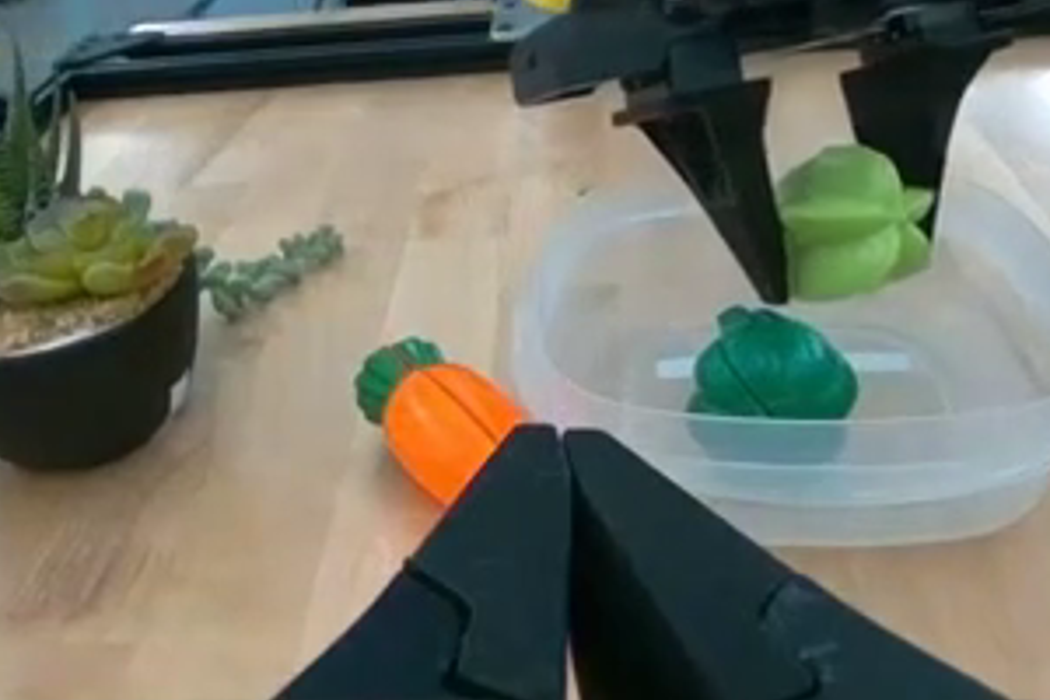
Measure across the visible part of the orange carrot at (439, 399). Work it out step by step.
Real span ≈ 3.6 cm
Edge pixels: (389, 450), (470, 369)
Apparent span = √((470 - 389)² + (450 - 369)²) = 115 px
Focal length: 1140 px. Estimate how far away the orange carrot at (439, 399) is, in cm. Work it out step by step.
Distance from the camera = focal length · real span / apparent span = 1140 · 3.6 / 115 = 35.7 cm
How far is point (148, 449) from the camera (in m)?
0.40
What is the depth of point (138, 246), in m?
0.38
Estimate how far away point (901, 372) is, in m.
0.39
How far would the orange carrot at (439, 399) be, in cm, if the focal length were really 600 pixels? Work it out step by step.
Distance from the camera = focal length · real span / apparent span = 600 · 3.6 / 115 = 18.8 cm
